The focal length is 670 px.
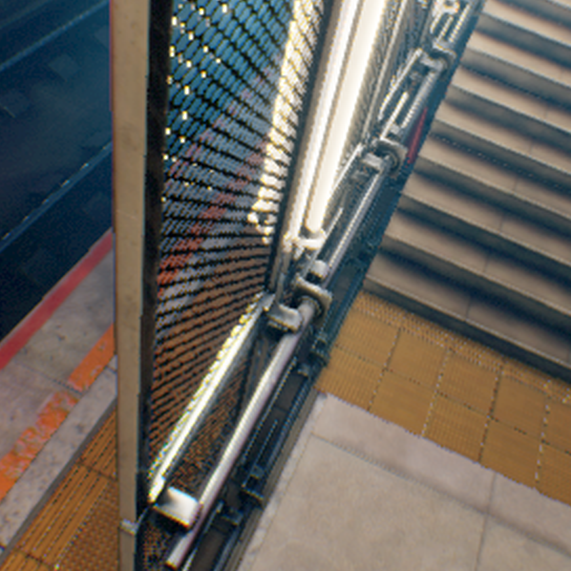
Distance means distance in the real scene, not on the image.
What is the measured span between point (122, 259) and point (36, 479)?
4.25 metres

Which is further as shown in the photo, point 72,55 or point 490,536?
point 72,55

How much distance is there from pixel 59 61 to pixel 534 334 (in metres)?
7.57

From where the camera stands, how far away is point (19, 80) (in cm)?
962

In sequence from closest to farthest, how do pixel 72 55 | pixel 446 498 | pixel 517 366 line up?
1. pixel 446 498
2. pixel 517 366
3. pixel 72 55

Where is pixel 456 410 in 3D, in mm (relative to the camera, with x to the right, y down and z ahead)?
(1531, 1043, 6020)

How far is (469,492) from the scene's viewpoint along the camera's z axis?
5619 mm

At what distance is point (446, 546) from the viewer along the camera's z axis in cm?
535

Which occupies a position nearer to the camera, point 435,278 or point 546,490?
point 546,490

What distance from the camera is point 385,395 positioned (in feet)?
19.7

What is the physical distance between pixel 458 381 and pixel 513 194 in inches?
73.4

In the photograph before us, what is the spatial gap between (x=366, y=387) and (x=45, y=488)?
2.54 m

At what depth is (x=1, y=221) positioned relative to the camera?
8141 mm

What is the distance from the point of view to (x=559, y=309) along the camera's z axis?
621cm

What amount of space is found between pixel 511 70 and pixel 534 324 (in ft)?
8.50

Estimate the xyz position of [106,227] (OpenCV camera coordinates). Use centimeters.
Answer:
(-208, -76, 830)

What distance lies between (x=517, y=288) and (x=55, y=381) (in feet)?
13.3

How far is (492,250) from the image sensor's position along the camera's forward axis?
6.50m

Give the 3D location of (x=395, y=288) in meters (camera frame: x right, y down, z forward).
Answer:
(1.08, -0.01, 6.42)

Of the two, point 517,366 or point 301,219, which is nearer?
point 301,219

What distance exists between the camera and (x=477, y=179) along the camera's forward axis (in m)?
6.41

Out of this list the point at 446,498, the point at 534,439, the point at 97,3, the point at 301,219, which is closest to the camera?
the point at 301,219

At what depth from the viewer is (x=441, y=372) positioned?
6.23 meters
